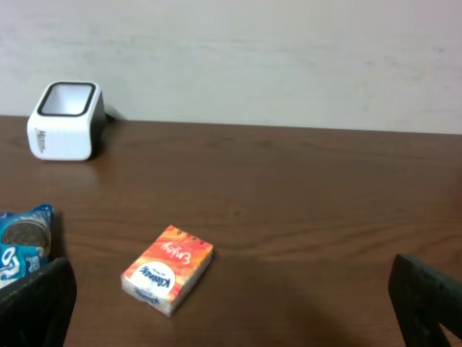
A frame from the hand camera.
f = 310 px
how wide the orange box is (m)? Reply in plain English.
It measures about 0.073m.
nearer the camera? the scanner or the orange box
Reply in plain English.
The orange box is closer to the camera.
